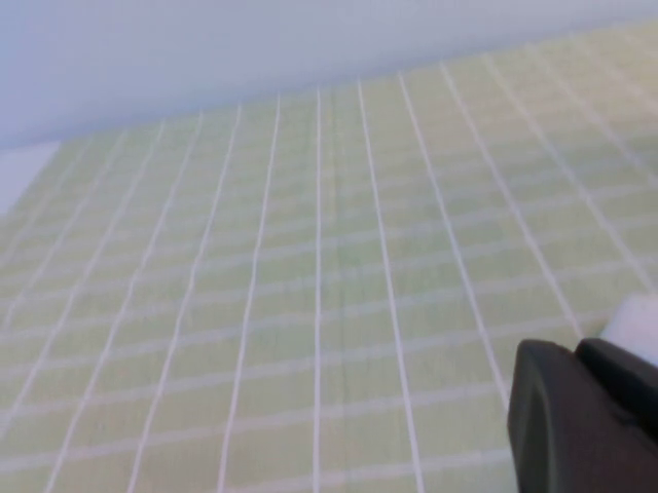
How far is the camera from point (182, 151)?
2.222ft

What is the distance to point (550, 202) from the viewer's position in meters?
0.44

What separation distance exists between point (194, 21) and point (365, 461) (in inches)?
22.45

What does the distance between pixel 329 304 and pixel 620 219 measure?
0.20m

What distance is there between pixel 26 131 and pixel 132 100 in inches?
5.82

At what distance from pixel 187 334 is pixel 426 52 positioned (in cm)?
47.5

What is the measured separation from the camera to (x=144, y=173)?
653 millimetres

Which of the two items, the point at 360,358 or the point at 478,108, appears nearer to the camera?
the point at 360,358

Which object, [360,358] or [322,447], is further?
[360,358]

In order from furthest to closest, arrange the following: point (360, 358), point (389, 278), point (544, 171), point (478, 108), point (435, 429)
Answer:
1. point (478, 108)
2. point (544, 171)
3. point (389, 278)
4. point (360, 358)
5. point (435, 429)

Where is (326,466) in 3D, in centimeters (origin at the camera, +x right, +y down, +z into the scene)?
(0.1, 10.3, 30.4)

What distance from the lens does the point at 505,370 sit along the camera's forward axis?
328mm

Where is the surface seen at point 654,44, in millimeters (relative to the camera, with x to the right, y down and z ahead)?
(332, -213, 630)

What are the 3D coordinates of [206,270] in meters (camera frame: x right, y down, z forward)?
(-0.090, 0.012, 0.472)

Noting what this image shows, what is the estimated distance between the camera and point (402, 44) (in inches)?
28.42

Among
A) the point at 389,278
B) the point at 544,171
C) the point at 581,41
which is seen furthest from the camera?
the point at 581,41

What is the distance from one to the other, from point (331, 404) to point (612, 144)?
0.32 meters

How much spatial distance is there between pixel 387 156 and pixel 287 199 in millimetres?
100

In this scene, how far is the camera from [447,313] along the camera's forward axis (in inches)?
14.67

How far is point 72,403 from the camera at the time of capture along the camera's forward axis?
38.2cm

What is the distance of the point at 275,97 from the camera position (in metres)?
0.76

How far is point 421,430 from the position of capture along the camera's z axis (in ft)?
1.01

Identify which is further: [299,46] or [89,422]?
[299,46]
